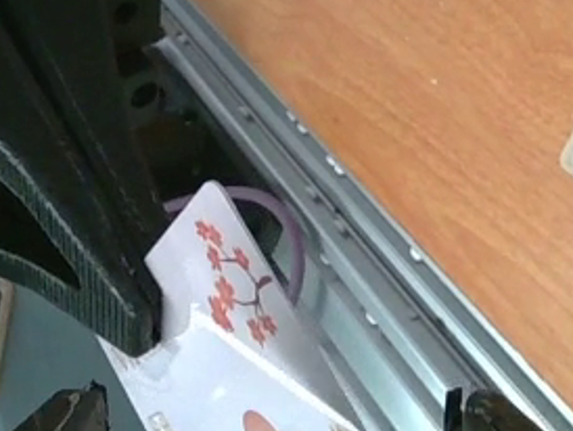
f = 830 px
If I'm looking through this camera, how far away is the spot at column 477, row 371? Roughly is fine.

About 0.35 metres.

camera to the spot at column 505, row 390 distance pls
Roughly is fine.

About 0.34 metres.

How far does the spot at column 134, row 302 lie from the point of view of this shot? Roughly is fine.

About 0.14 metres.

